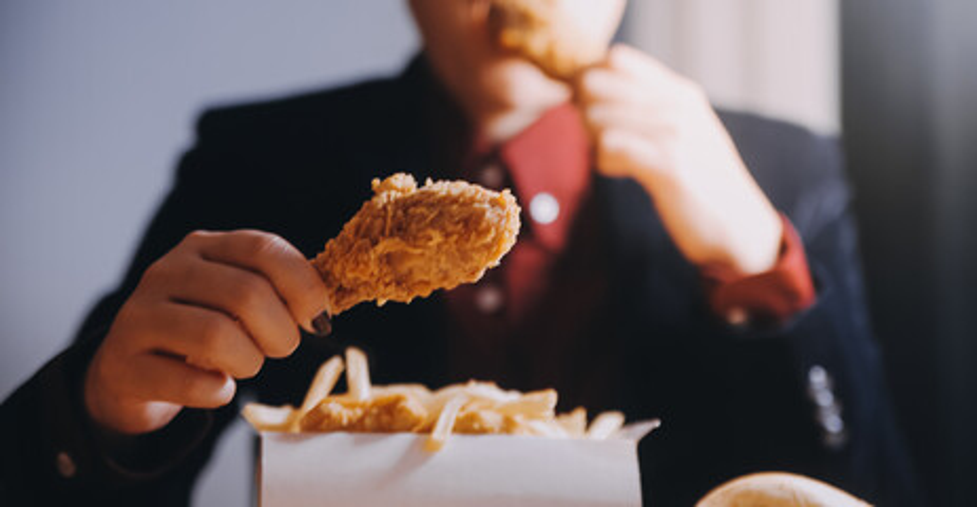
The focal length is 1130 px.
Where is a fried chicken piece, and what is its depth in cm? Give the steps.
Position in the image: (416, 241)
Edges: (319, 273), (518, 205)
Size in the image = √((518 - 319)² + (273 - 205)²) = 210 px
Real size ≈ 9.0 cm
Distance from the camera = focal length · real size / size in the image = 1130 · 9.0 / 210 = 48.4 cm
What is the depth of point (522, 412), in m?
0.496
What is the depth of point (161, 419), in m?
0.592
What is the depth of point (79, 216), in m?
0.717
